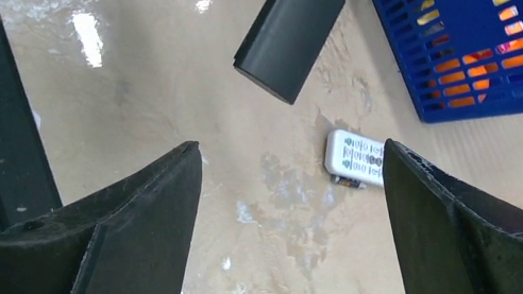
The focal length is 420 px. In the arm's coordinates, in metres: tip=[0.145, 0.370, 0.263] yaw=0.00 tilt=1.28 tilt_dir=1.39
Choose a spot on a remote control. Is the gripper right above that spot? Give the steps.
Remote control: pixel (354, 156)
Going straight down, the gripper lands at: (140, 207)
Offset right in the image ≈ 0.212 m
Offset up in the image ≈ 0.065 m
Image right, in the arm's axes = (cos(yaw), sin(yaw)) = (cos(0.00), sin(0.00)) = (1.000, 0.000)
Image up, in the arm's axes = (-sin(yaw), cos(yaw)) = (0.000, 1.000)
Move = offset right · image right + offset up · image up = 0.212 · (1.000, 0.000) + 0.065 · (0.000, 1.000) = (0.212, 0.065) m
New position = tip + move = (0.145, 0.370) + (0.212, 0.065) = (0.357, 0.435) m
Length of the move = √(0.212² + 0.065²) = 0.222 m
Lined up (within 0.02 m)? 0.222 ≥ 0.02, so no
